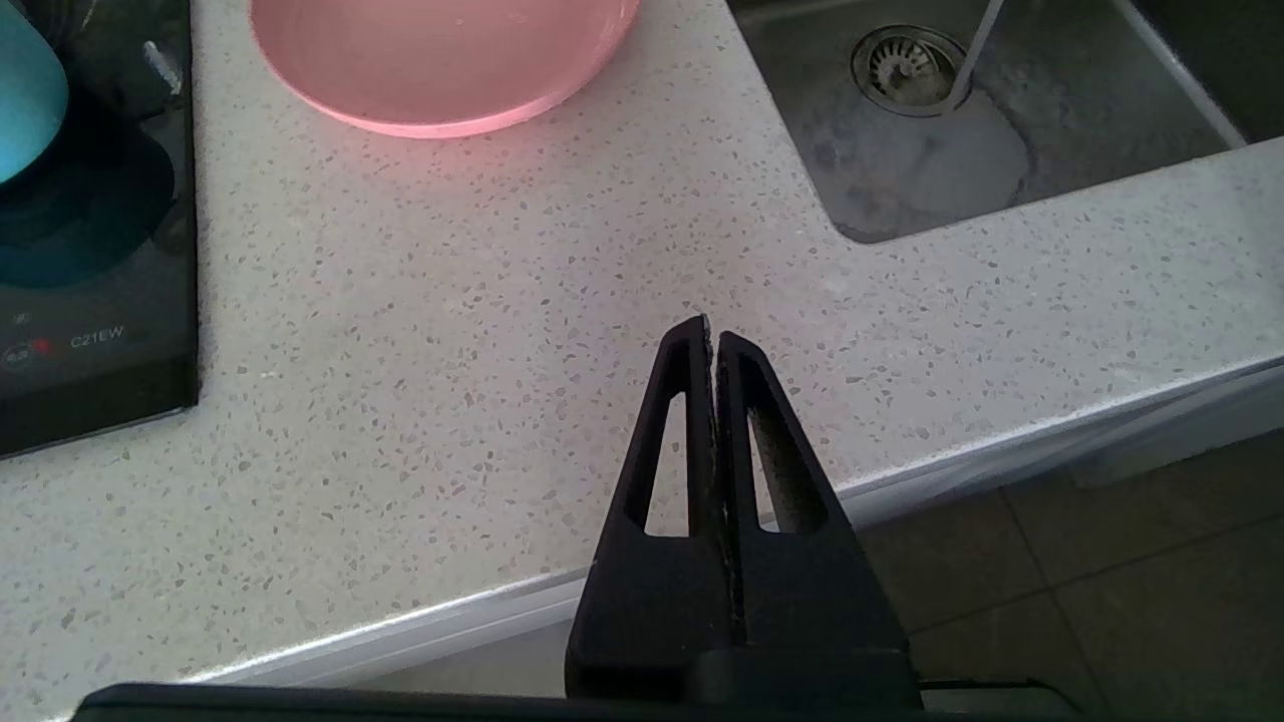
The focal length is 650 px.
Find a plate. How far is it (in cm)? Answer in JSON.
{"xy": [442, 55], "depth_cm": 34.1}
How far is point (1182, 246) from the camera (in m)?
0.297
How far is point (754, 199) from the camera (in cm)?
30.8
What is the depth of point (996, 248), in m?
0.297
